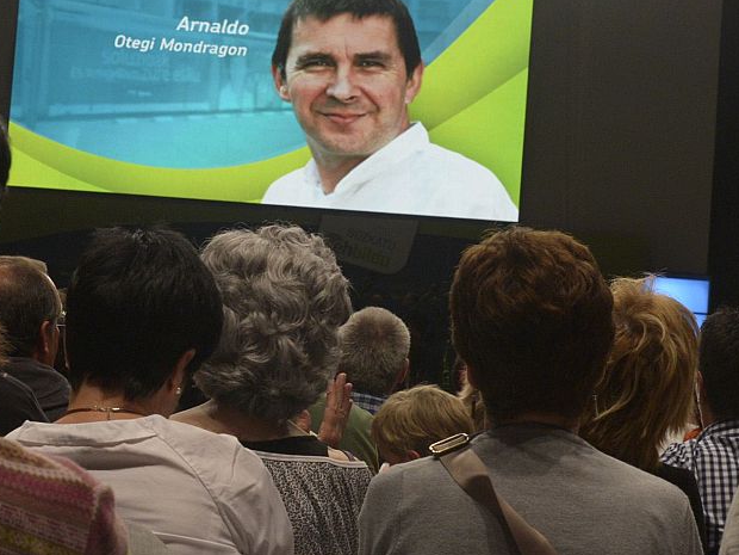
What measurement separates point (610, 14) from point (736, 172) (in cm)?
142

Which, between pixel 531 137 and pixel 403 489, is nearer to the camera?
pixel 403 489

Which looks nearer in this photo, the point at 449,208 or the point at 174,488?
the point at 174,488

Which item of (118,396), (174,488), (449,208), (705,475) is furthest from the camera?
(449,208)

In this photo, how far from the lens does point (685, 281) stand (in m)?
8.57

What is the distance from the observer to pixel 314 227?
868 cm

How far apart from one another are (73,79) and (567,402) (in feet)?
22.6

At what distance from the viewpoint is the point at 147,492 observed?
5.66 feet

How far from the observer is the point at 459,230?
864cm

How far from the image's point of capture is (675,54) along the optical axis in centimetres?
896

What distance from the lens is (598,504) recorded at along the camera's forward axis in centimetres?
200

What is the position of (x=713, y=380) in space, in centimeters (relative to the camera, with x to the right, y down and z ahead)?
(77, 23, 324)

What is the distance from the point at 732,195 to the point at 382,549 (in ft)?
25.9

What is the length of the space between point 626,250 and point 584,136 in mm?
742

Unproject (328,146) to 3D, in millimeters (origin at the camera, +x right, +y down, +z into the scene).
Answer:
(-251, -794, 8637)

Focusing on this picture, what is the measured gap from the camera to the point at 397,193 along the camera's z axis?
8.61 meters

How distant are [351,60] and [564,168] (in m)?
1.47

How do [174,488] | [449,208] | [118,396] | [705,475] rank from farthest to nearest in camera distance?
[449,208], [705,475], [118,396], [174,488]

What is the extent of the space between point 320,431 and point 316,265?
158 cm

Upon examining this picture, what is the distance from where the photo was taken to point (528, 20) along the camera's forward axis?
8790mm

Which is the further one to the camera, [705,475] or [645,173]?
[645,173]

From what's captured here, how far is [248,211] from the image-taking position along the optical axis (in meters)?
8.71

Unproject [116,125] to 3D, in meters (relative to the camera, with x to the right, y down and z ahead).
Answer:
(-1.53, -0.91, 8.56)
